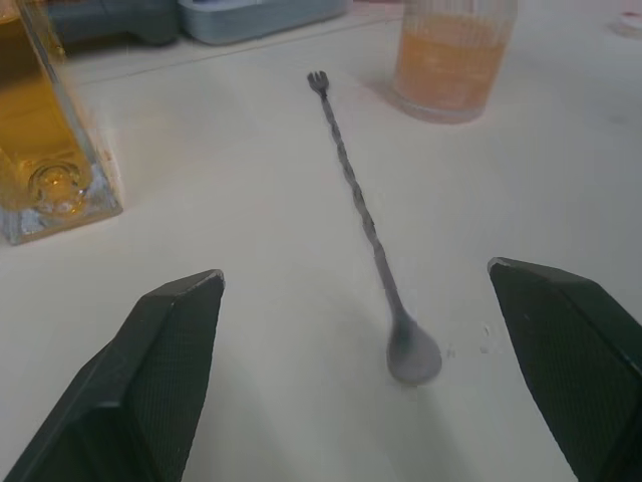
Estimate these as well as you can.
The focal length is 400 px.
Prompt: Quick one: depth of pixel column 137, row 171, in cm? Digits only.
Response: 22.4

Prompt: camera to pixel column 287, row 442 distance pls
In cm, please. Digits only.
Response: 12.5

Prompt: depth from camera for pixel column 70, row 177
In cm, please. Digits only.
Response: 17.5

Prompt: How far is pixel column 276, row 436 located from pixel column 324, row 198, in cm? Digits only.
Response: 11.9

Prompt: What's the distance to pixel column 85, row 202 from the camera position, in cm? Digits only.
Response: 18.6

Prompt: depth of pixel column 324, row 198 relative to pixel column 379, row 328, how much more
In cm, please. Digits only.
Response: 5.3

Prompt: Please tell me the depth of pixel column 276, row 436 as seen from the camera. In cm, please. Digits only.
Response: 12.6

